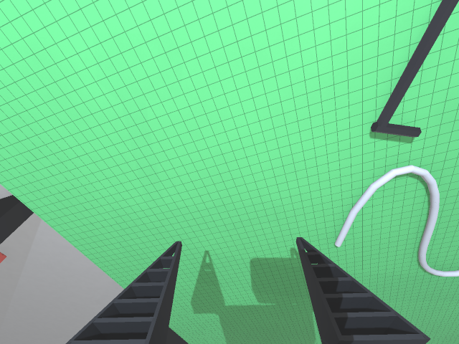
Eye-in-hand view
approach-axis distance from the gripper tips to the hex key	0.036 metres
remaining fingertip advance to point [442, 102]	0.042 metres
end effector to point [204, 43] axial	0.044 metres
side shift to align with point [442, 102]	Right by 0.126 metres
